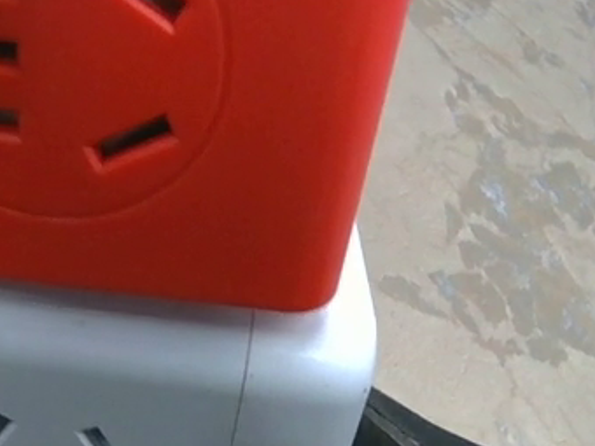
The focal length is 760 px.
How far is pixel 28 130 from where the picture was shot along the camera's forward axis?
6.5 centimetres

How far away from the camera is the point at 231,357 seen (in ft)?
0.268

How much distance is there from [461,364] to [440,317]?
2.2 centimetres

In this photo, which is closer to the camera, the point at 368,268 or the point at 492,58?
the point at 368,268

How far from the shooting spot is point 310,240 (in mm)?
73

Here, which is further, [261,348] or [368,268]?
[368,268]

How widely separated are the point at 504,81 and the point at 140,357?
412 mm

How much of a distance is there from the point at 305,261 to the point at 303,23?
0.022m

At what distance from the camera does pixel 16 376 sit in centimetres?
8.0

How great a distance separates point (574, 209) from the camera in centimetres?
42.1

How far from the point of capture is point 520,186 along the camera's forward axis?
0.413 metres

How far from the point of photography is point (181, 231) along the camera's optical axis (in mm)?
71

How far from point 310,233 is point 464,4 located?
447mm

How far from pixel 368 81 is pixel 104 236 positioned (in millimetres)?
28

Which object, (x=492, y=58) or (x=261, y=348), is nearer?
(x=261, y=348)

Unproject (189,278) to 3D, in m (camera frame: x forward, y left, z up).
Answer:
(0.074, 0.011, -0.005)

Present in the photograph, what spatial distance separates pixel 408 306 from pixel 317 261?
0.883 feet

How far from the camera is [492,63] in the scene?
0.466 meters

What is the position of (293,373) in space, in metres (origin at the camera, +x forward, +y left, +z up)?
(0.083, 0.001, -0.016)

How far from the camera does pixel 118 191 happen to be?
0.068 m

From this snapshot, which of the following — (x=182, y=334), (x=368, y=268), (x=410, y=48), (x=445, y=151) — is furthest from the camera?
(x=410, y=48)

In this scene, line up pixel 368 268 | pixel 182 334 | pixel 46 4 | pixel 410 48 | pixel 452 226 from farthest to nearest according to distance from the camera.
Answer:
pixel 410 48
pixel 452 226
pixel 368 268
pixel 182 334
pixel 46 4

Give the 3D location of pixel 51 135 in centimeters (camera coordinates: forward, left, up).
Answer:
(6.5, 2.2, 0.8)
